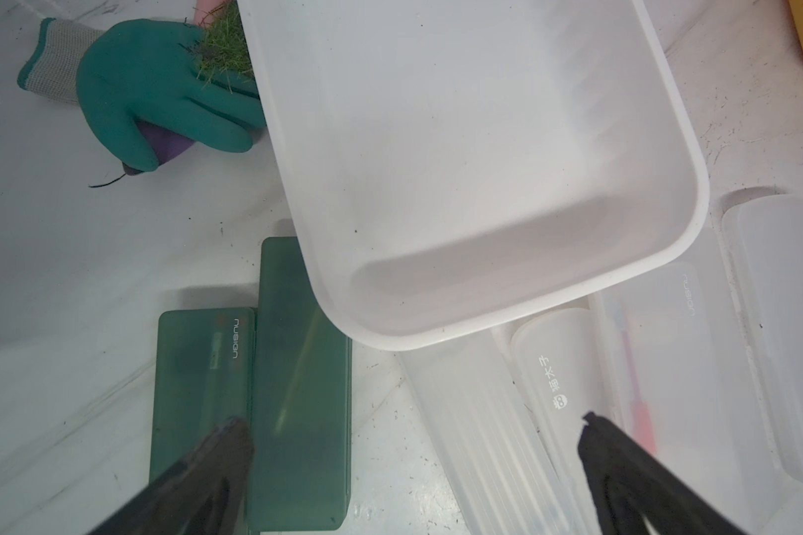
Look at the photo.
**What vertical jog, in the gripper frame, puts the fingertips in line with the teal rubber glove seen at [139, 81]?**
Up 7.7 centimeters.

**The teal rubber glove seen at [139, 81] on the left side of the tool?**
Yes.

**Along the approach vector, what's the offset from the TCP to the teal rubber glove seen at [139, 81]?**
About 24.5 centimeters.

